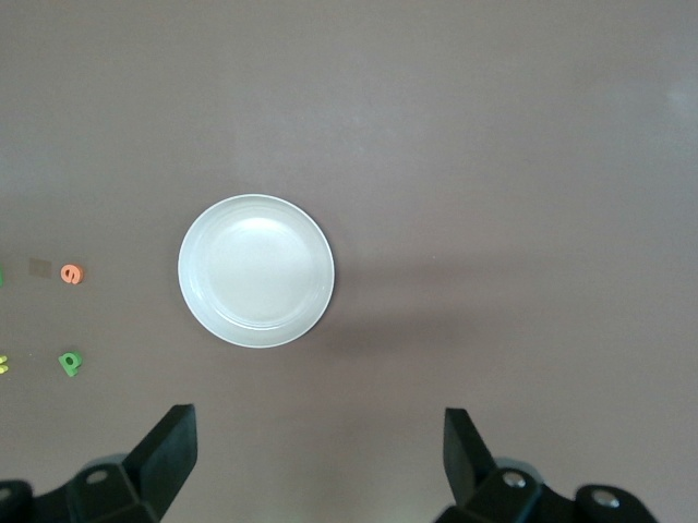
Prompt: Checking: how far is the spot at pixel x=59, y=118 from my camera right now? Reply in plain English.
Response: That's 53.2 cm.

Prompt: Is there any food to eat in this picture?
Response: No, there isn't any food in view.

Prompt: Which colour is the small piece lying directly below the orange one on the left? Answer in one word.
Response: Green

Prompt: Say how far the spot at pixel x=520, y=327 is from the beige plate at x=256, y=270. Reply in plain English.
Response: About 36.0 cm.

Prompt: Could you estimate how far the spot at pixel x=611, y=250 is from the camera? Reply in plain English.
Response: Estimated at 54.8 cm.

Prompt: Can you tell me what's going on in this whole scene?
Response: A round white plate sits empty on a plain greyish surface, seen from above. A few small colourful pieces, some shaped like letters, lie near the left edge. Two black gripper fingers poke in from the bottom corners.

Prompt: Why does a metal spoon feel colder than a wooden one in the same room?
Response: Metal conducts heat away from your hand faster than wood does, so it feels colder even at the same temperature.

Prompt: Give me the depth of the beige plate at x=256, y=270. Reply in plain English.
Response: That's 55.5 cm.

